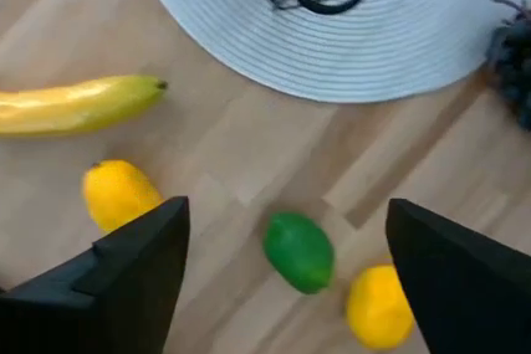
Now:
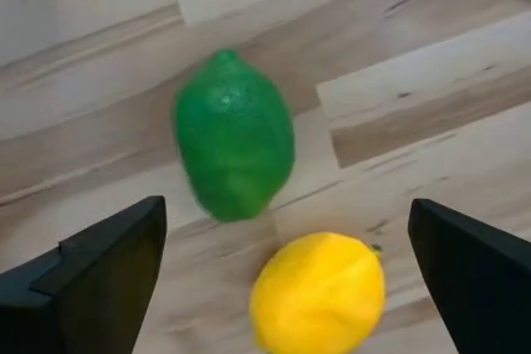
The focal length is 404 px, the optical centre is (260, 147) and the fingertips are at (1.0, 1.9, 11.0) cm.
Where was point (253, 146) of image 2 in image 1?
[312, 255]
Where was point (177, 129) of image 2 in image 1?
[268, 257]
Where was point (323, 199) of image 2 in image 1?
[357, 251]
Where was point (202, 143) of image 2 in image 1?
[285, 262]
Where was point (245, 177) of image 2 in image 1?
[316, 271]
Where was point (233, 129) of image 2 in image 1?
[300, 252]
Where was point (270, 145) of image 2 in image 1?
[320, 252]
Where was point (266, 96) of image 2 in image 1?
[306, 228]
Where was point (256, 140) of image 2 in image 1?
[312, 252]
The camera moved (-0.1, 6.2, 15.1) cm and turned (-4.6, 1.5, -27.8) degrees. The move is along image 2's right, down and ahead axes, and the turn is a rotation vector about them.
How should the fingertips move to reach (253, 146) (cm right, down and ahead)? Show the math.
Same point in image 1: (312, 255)
Lens distortion: small
Corrected for the turn = (312, 255) rotated by (4.6, -1.5, 27.8) degrees = (253, 231)
Shift in y = 231 - 146 = 85 px
Pixels from centre = 231 - 147 = 84 px
Depth = (focal length · move down - pixels from centre · move ahead) / shift = (404 · 6.2 - 84 · 15.1) / 85 = (2504.8 - 1268.4) / 85 = 1236.4 / 85 = 14.5 cm
Right of the camera = (x - centre x) · depth / focal length = (253 - 260) · 14.5 / 404 = -0.3 cm
Down from the camera = (y - centre y) · depth / focal length = (146 - 147) · 14.5 / 404 = 0.0 cm
From the fingertips = (right, down, depth) - fingertips = (-0.3, 0.0, 14.5) - (1.0, 1.9, 11.0) = (-1.3, -1.9, 3.5) cm
Would the fingertips close on that exact spot? no
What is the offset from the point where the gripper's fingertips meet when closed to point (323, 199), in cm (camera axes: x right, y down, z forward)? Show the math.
Same point in image 1: (357, 251)
Lens distortion: small
Corrected for the turn = (357, 251) rotated by (4.6, -1.5, 27.8) degrees = (294, 248)
Shift in y = 248 - 199 = 49 px
Pixels from centre = 248 - 147 = 101 px
Depth = (focal length · move down - pixels from centre · move ahead) / shift = (404 · 6.2 - 101 · 15.1) / 49 = (2504.8 - 1525.1) / 49 = 979.7 / 49 = 20.0 cm
Right of the camera = (x - centre x) · depth / focal length = (323 - 260) · 20.0 / 404 = 3.1 cm
Down from the camera = (y - centre y) · depth / focal length = (199 - 147) · 20.0 / 404 = 2.6 cm
From the fingertips = (right, down, depth) - fingertips = (3.1, 2.6, 20.0) - (1.0, 1.9, 11.0) = (2.1, 0.7, 9.0) cm
Would the fingertips close on that exact spot? no
